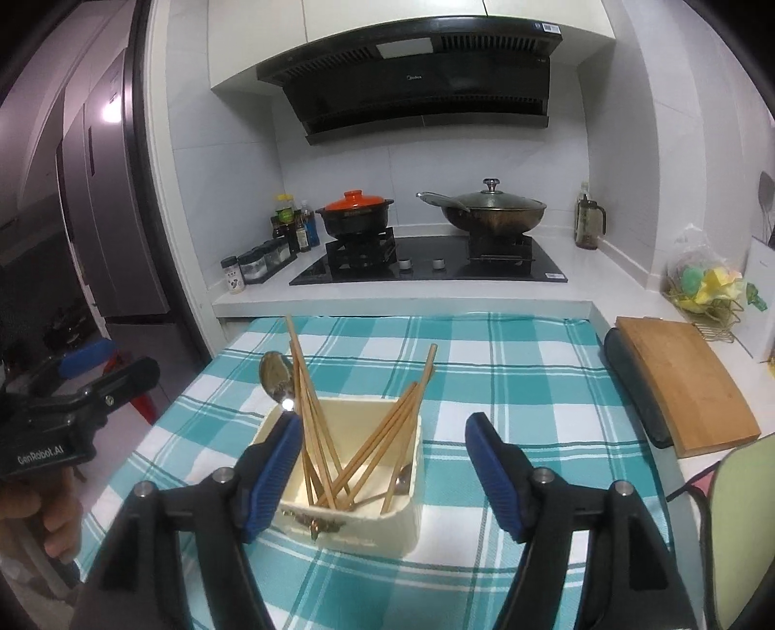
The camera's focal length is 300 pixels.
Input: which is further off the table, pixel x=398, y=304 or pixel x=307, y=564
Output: pixel x=398, y=304
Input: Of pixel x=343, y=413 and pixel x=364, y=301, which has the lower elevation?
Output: pixel x=364, y=301
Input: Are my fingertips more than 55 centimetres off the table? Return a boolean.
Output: False
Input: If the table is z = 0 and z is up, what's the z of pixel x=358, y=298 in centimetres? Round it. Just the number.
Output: 5
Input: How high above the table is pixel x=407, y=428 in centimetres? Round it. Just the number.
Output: 11
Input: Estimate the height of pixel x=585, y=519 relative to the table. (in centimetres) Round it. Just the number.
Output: 24
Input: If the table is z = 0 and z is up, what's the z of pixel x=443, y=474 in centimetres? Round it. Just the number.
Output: 0
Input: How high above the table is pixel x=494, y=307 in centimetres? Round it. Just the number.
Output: 3
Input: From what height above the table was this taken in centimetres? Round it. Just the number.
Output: 33
